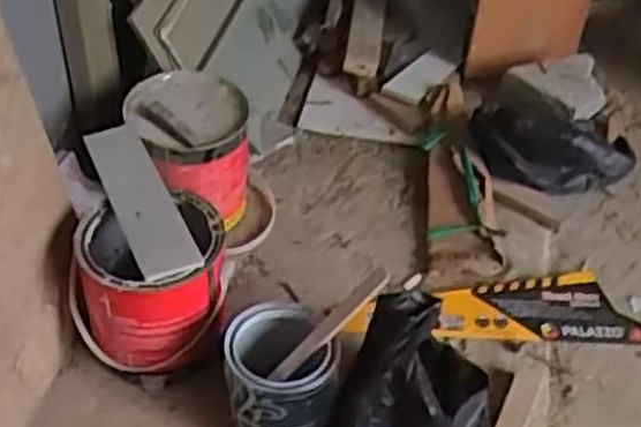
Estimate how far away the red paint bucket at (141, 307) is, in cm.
90.1
